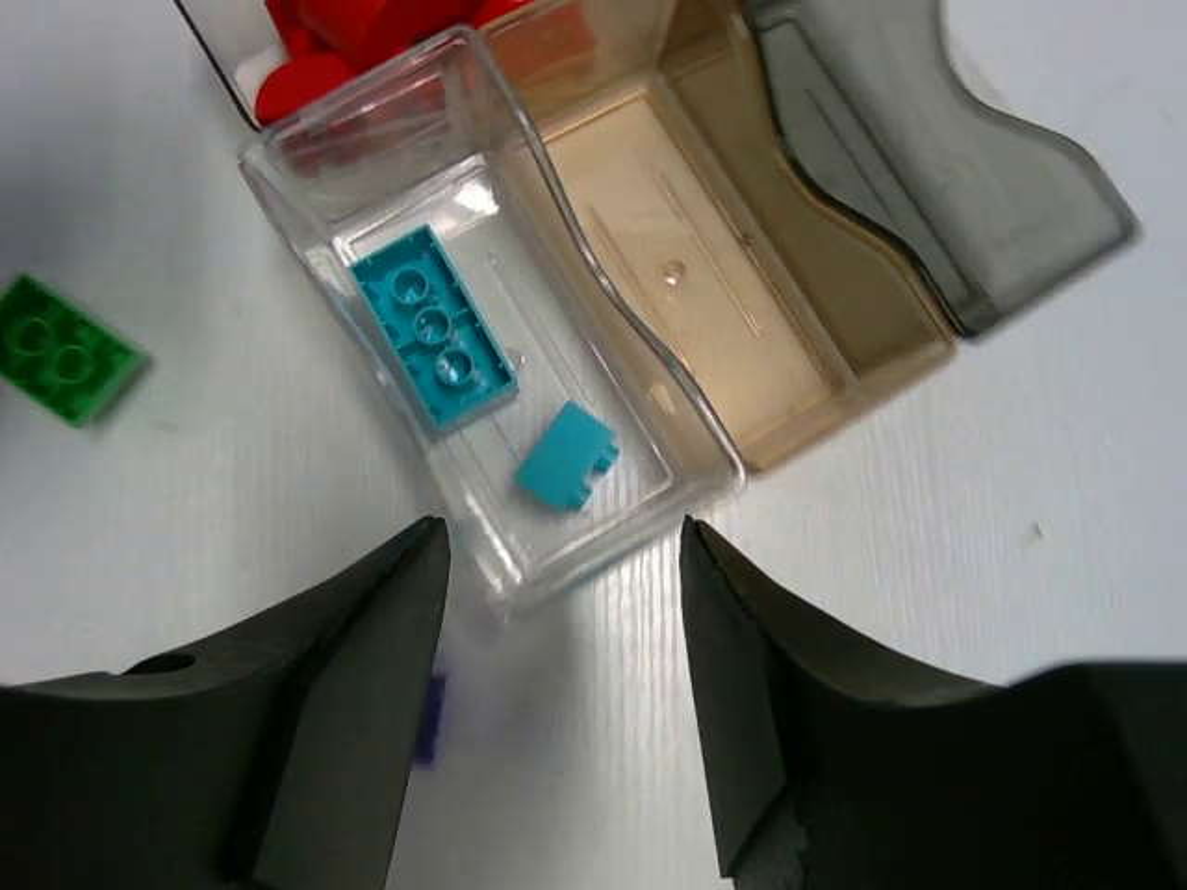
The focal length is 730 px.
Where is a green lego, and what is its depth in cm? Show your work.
Pixel: (63, 360)
Edge pixels: (26, 394), (83, 314)
Size in the image = √((83 - 26)² + (394 - 314)²) = 98 px
True size ≈ 3.2 cm
Distance from the camera = focal length · true size / size in the image = 730 · 3.2 / 98 = 23.8 cm
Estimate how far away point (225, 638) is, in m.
0.086
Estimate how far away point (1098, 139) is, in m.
0.308
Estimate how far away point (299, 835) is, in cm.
7.5
